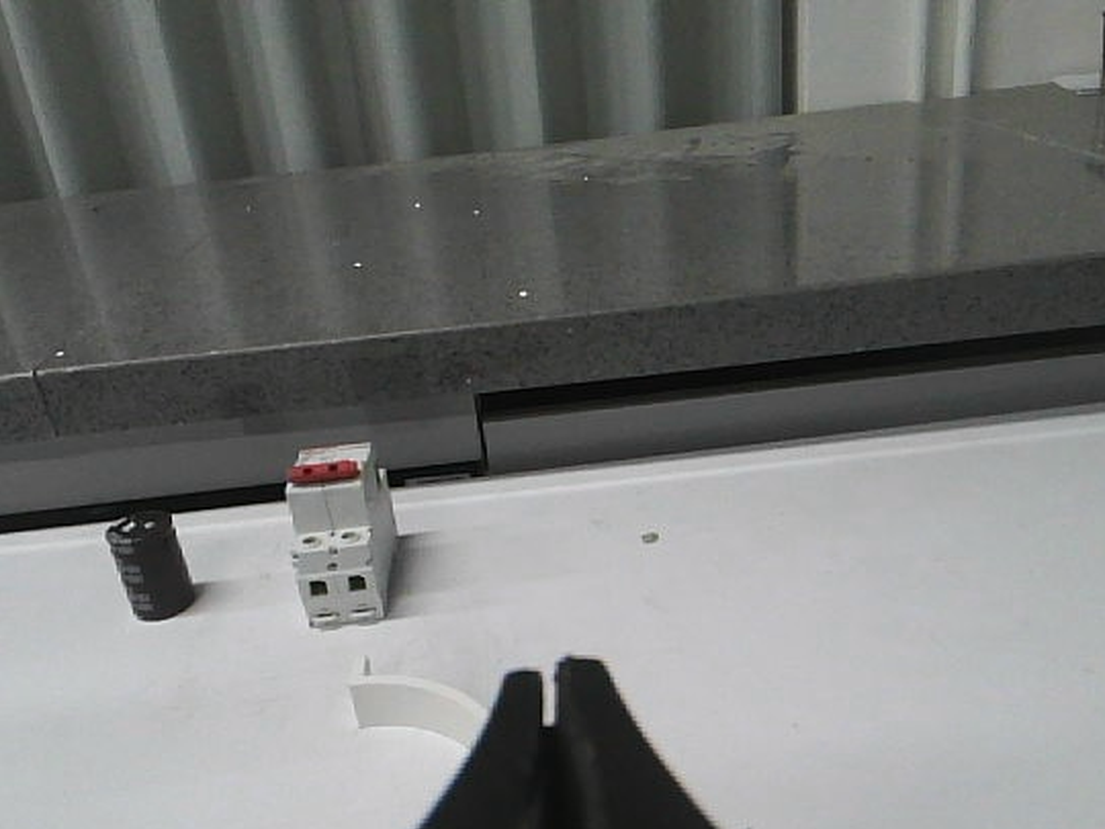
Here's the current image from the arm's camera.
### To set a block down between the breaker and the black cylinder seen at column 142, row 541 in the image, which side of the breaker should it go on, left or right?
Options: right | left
left

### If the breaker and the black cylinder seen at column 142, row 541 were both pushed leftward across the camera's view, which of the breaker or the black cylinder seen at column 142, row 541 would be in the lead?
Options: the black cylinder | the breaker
the black cylinder

